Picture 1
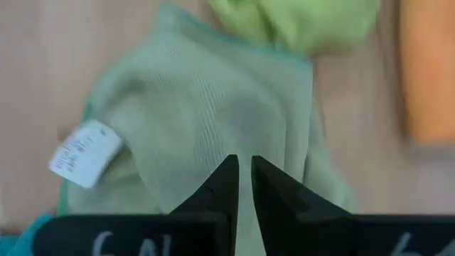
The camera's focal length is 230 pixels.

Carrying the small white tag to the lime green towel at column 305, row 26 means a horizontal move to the right in the frame.
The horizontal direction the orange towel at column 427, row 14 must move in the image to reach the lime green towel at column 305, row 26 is left.
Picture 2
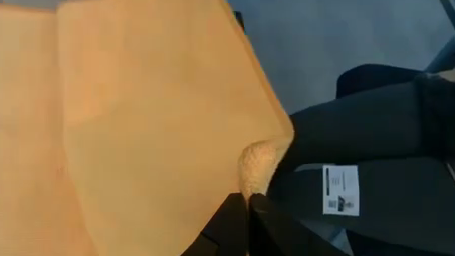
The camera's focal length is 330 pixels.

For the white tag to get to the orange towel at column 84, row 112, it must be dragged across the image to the left.
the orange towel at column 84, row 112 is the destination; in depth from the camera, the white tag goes closer
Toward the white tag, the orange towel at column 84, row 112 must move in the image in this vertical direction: down.
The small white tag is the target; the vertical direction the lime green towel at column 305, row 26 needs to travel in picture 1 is down.
